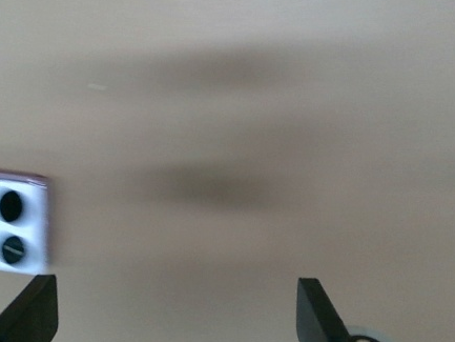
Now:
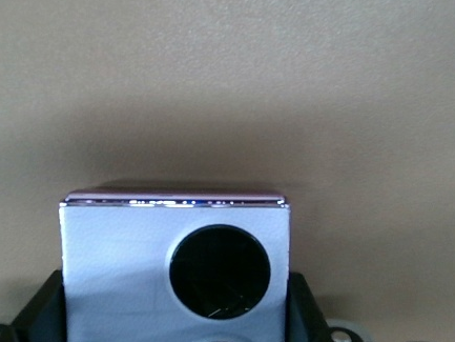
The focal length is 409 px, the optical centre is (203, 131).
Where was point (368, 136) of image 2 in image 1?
[86, 161]
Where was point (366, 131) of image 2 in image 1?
[85, 159]
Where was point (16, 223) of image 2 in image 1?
out of view
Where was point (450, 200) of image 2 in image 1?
[117, 194]
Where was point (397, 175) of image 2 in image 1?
[97, 179]
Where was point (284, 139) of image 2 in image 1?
[52, 155]
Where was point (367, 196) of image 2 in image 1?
[84, 185]
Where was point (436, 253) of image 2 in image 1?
[111, 213]
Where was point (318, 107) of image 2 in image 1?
[66, 145]
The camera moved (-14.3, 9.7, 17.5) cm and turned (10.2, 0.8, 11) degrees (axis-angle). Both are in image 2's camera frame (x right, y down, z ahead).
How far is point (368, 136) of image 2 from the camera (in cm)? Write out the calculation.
Match in image 1: (86, 161)
Lens distortion: small
With the camera's turn undone = (86, 161) rotated by (-10.2, -0.8, -11) degrees = (91, 259)
Disparity in x = 91 − 368 = -277 px
Pixels from centre = 91 − 203 = -112 px
Depth = (focal length × move right − pixels from centre × move ahead) ÷ disparity = (409 × (-14.3) − (-112) × 17.5) ÷ (-277) = (-5848.7 − (-1960)) ÷ (-277) = -3888.7 ÷ (-277) = 14.0 cm
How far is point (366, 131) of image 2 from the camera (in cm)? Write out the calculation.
Match in image 1: (85, 159)
Lens distortion: small
With the camera's turn undone = (85, 159) rotated by (-10.2, -0.8, -11) degrees = (90, 257)
Disparity in x = 90 − 366 = -276 px
Pixels from centre = 90 − 203 = -113 px
Depth = (focal length × move right − pixels from centre × move ahead) ÷ disparity = (409 × (-14.3) − (-113) × 17.5) ÷ (-276) = (-5848.7 − (-1977.5)) ÷ (-276) = -3871.2 ÷ (-276) = 14.0 cm
